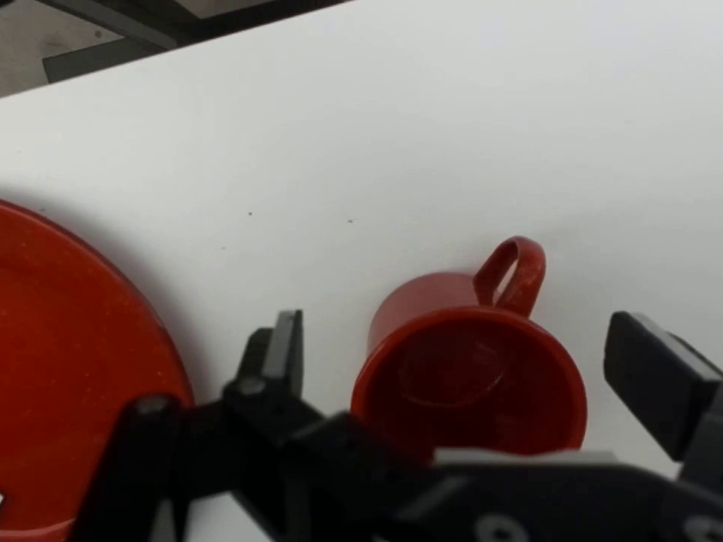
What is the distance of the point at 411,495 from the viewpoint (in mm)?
80

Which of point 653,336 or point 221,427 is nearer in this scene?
point 221,427

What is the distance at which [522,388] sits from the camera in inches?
10.58

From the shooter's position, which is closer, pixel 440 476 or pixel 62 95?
pixel 440 476

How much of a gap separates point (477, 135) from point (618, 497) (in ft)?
0.706

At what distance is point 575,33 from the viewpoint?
26.6cm

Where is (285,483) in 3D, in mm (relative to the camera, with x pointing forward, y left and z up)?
(99, 14, -38)

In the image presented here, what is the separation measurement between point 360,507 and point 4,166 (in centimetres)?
28.9

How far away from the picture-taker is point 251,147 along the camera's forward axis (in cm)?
28.0

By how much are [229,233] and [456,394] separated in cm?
14.9

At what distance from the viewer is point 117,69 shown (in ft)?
0.892

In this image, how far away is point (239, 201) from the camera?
0.939 ft

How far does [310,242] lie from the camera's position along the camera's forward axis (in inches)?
11.46

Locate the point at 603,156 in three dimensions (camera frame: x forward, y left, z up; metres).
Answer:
(0.279, -0.120, 0.057)

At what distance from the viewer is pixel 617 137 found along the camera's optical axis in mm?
277

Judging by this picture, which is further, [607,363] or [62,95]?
[62,95]

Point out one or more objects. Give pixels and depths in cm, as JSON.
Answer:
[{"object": "red cup", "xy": [467, 360], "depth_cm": 29.5}, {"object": "red plate", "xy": [53, 316], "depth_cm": 29.9}]

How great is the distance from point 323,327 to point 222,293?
0.058 m
